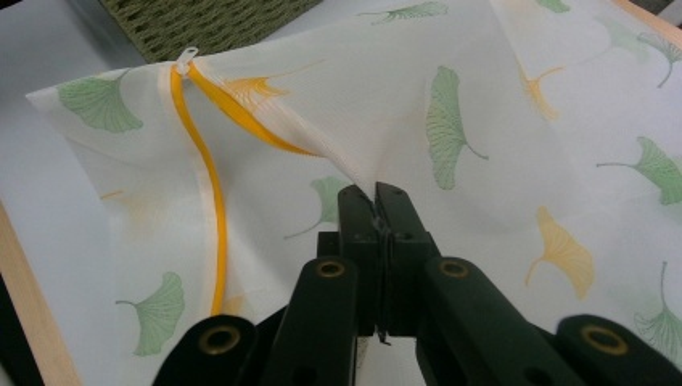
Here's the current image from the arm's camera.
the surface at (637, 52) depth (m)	0.284
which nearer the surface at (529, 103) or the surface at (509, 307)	surface at (509, 307)
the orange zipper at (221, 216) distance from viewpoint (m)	0.258
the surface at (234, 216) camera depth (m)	0.258
